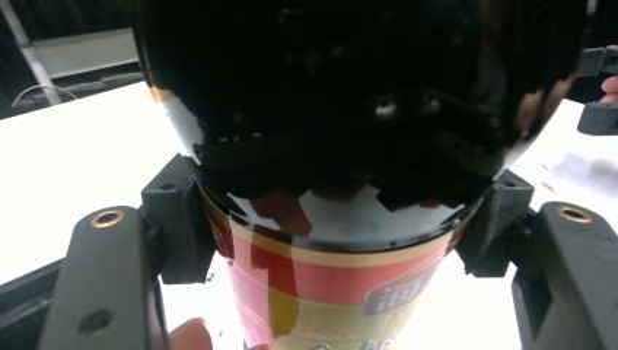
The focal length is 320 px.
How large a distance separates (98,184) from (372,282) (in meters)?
0.313

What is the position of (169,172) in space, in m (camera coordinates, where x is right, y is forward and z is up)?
(-0.039, 0.087, 0.001)

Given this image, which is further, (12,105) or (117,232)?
(12,105)

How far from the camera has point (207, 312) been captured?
24.1cm

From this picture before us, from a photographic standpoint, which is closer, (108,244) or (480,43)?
(480,43)

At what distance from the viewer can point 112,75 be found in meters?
1.419

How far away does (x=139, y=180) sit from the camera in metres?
0.338

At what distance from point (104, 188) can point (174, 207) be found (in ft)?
0.895

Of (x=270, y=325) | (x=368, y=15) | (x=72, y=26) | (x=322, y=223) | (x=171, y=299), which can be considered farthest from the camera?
(x=72, y=26)

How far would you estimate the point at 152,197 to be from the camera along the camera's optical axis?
7.8 cm

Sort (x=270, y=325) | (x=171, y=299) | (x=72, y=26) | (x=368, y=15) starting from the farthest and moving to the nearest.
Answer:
(x=72, y=26) > (x=171, y=299) > (x=270, y=325) > (x=368, y=15)

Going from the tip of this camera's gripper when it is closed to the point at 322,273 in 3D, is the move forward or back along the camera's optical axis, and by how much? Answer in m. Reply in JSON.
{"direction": "back", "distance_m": 0.039}

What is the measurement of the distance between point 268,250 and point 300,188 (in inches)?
0.83

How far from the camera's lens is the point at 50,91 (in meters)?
1.304

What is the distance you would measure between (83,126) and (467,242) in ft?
1.472

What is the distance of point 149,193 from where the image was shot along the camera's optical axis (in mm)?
77

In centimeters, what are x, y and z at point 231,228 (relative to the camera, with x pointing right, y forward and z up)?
(-1.8, 7.3, -1.2)

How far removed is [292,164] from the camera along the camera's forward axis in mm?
54

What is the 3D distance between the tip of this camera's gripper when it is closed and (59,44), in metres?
1.608

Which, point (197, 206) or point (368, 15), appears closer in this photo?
point (368, 15)

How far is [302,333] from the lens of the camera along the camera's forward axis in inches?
3.53

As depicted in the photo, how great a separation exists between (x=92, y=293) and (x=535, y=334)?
0.296 feet

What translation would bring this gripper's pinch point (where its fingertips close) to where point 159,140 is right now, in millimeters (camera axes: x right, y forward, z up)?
(-226, 345, 52)

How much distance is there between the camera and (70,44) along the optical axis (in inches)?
50.00

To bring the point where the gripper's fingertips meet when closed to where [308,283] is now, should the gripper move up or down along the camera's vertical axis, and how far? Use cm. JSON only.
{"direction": "down", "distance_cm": 2.4}

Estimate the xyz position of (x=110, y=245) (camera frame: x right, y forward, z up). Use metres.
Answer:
(-0.042, 0.066, -0.015)

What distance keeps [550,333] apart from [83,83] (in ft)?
5.630
